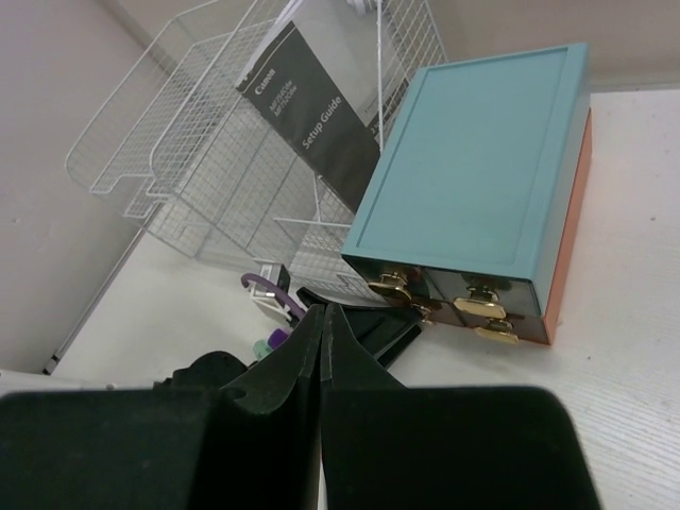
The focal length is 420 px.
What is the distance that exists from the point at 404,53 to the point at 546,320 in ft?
1.04

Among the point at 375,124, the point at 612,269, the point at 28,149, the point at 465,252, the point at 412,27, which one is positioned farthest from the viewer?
the point at 28,149

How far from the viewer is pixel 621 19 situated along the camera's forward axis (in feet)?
1.46

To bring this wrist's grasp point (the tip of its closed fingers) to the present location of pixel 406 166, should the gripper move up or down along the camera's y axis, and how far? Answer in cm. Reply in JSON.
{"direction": "up", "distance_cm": 10.4}

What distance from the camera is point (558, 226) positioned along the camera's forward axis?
1.094 feet

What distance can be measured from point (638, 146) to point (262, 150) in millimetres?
590

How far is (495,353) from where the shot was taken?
0.41 metres

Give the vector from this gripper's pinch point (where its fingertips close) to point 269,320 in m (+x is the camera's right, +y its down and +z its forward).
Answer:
(-0.095, 0.066, 0.428)

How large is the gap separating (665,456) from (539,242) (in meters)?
0.20

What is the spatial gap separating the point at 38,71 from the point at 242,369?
783 mm

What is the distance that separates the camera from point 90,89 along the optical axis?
33.42 inches

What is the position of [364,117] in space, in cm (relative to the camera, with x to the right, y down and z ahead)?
(2.7, -16.7, 49.6)

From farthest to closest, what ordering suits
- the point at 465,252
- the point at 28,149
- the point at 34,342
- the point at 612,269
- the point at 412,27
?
the point at 34,342 > the point at 28,149 > the point at 412,27 > the point at 612,269 > the point at 465,252

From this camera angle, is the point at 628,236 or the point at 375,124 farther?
the point at 375,124

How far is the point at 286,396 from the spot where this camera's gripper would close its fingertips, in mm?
79

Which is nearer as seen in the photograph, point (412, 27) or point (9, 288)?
point (412, 27)

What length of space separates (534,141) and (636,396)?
225 mm

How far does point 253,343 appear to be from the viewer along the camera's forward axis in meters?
0.57

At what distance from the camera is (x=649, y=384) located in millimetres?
341

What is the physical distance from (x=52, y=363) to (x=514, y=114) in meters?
0.92

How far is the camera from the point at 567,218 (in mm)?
371

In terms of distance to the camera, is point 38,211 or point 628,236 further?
point 38,211

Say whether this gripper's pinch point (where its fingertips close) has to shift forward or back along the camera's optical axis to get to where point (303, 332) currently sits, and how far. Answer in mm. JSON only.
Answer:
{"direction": "back", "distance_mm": 35}

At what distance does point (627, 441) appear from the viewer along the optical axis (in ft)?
1.08

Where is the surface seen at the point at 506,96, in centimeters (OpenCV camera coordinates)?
(14.7, -14.5, 37.3)

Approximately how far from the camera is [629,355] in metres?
0.36

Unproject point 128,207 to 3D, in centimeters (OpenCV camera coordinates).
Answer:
(-48.7, -11.5, 94.9)
